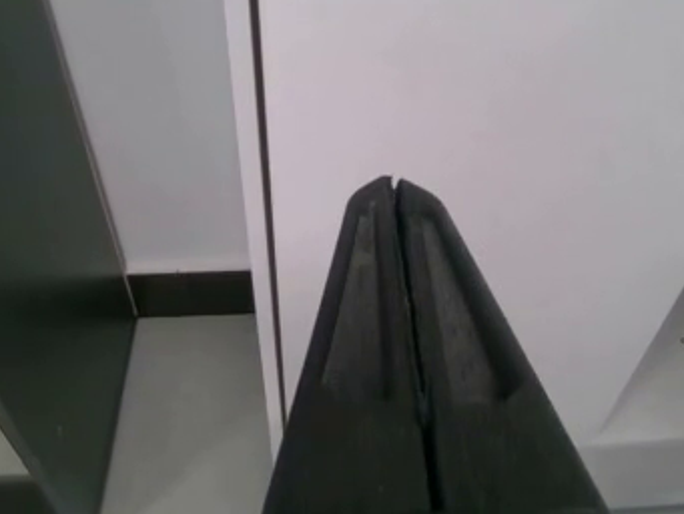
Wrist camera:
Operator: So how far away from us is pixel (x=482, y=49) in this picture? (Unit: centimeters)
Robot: 23.5 cm.
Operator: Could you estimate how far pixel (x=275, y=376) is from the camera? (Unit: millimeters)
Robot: 380 mm.
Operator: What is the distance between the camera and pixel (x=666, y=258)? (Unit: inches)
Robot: 13.0 in.
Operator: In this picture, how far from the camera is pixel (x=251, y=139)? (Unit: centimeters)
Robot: 25.5 cm.
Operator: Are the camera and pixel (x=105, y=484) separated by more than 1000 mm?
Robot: No.
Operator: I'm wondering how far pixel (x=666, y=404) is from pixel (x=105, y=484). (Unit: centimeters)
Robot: 46.2 cm.
